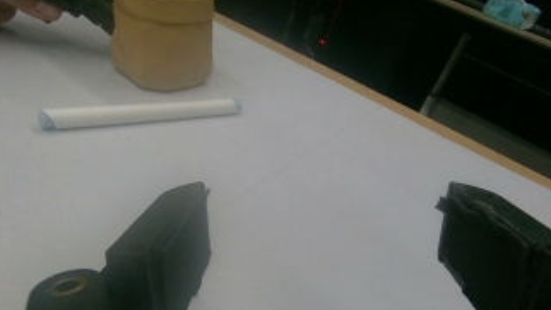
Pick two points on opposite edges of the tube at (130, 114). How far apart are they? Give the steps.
Physical size ≈ 14.3 cm
Opposite edges: (40, 120), (240, 108)
Size in the image = sqrt((240 - 40)^2 + (120 - 108)^2) = 200 px
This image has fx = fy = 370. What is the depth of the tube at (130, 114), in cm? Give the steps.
Depth = focal length * physical size / size in the image = 370 * 14.3 / 200 = 26.5 cm
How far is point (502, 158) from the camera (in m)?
0.446
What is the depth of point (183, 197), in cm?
8.8
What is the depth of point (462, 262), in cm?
9.1
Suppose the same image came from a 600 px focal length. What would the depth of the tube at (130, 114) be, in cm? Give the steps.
Depth = focal length * physical size / size in the image = 600 * 14.3 / 200 = 42.9 cm
